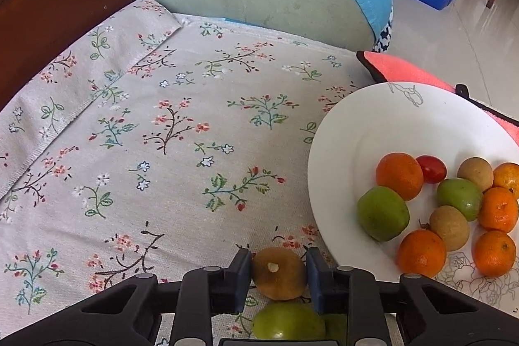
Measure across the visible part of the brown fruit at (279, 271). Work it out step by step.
True span ≈ 2.7 cm
Edge pixels: (279, 247), (279, 300)
Span in pixels = 300 - 247 = 53 px
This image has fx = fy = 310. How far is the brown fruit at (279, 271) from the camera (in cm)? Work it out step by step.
Distance from the camera = focal length · true span / span in pixels = 310 · 2.7 / 53 = 15.8 cm
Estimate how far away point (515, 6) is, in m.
2.075
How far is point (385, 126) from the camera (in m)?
0.235
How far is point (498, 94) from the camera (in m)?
0.934
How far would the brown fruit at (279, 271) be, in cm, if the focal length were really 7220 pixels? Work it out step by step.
Distance from the camera = focal length · true span / span in pixels = 7220 · 2.7 / 53 = 367.8 cm
